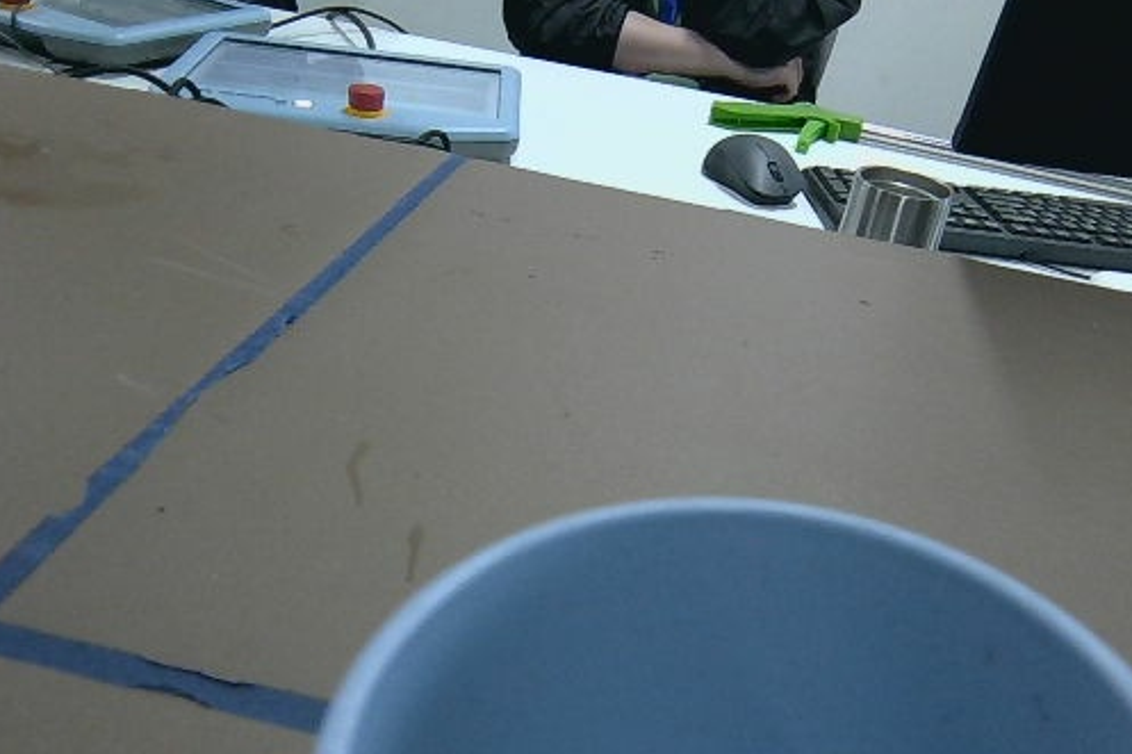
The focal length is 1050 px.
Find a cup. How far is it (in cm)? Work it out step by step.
Pixel: (898, 203)
Edges: (851, 196), (946, 219)
Apparent size = sqrt((946 - 851)**2 + (219 - 196)**2) = 98 px
Physical size ~ 5.5 cm
Depth = focal length * physical size / apparent size = 1050 * 5.5 / 98 = 58.9 cm
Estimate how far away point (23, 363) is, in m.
0.349
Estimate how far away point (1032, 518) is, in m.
0.359
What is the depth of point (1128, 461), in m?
0.402
